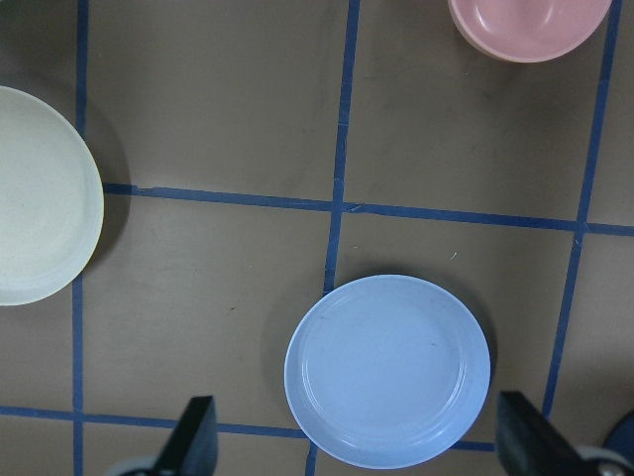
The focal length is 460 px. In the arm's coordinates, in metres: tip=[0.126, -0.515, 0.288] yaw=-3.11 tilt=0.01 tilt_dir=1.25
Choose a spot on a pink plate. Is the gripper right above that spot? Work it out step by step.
Pink plate: pixel (511, 30)
Spot straight below the gripper: (333, 266)
Error right in the picture ≈ 0.165 m
Error up in the picture ≈ 0.217 m
Picture right, in the arm's axes = (cos(yaw), sin(yaw)) = (cos(-3.11), sin(-3.11)) = (-1.000, -0.032)
Picture up, in the arm's axes = (-sin(yaw), cos(yaw)) = (0.032, -1.000)
Move = error right * picture right + error up * picture up = 0.165 * (-1.000, -0.032) + 0.217 * (0.032, -1.000) = (-0.158, -0.222) m
Target = tip + move = (0.126, -0.515) + (-0.158, -0.222) = (-0.032, -0.737) m
Distance to move = sqrt((-0.158)^2 + (-0.222)^2) = 0.272 m
Lined up (within 0.02 m)? 0.272 >= 0.02, so no
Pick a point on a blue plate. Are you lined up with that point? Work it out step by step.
Blue plate: pixel (388, 364)
Spot straight below the gripper: (333, 266)
Error right in the picture ≈ 0.055 m
Error up in the picture ≈ -0.103 m
Picture right, in the arm's axes = (cos(yaw), sin(yaw)) = (cos(-3.11), sin(-3.11)) = (-1.000, -0.032)
Picture up, in the arm's axes = (-sin(yaw), cos(yaw)) = (0.032, -1.000)
Move = error right * picture right + error up * picture up = 0.055 * (-1.000, -0.032) + (-0.103) * (0.032, -1.000) = (-0.058, 0.101) m
Target = tip + move = (0.126, -0.515) + (-0.058, 0.101) = (0.068, -0.414) m
Distance to move = sqrt((-0.058)^2 + 0.101^2) = 0.116 m
Lined up (within 0.02 m)? 0.116 >= 0.02, so no
